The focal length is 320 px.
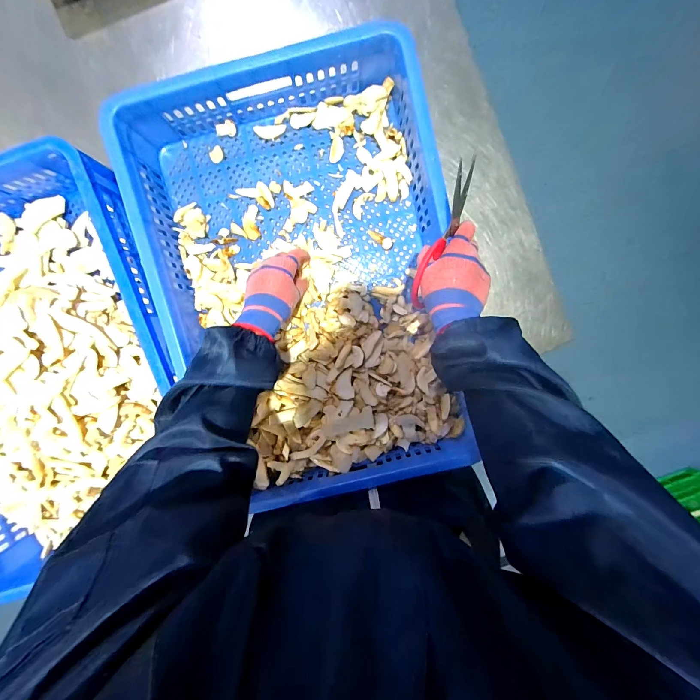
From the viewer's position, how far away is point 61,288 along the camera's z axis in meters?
0.493

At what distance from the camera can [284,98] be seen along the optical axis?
1.524ft

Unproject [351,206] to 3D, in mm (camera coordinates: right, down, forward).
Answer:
(2, -230, 503)

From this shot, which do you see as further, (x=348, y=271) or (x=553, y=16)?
(x=553, y=16)

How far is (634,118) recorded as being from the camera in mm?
1484

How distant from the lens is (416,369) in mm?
501

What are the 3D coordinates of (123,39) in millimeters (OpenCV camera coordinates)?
(-348, -478, 485)

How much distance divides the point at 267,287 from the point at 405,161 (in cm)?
29.5

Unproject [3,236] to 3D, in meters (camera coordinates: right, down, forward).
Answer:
(-0.555, -0.181, 0.504)

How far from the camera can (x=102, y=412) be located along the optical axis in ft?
1.532

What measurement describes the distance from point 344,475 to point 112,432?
357 millimetres

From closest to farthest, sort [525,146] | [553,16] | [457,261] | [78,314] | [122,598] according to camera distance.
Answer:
[122,598] < [457,261] < [78,314] < [553,16] < [525,146]

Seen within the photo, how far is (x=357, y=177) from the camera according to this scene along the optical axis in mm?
497

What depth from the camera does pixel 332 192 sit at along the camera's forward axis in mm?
504

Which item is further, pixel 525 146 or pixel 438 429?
pixel 525 146

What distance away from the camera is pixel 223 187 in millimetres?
505

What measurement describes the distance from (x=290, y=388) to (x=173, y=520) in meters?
0.272

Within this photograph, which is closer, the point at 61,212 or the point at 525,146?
the point at 61,212

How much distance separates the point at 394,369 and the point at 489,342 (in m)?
0.197

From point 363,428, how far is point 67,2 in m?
0.788

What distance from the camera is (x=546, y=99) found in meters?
1.614

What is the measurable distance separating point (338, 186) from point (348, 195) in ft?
0.072

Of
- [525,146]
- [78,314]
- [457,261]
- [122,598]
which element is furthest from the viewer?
[525,146]
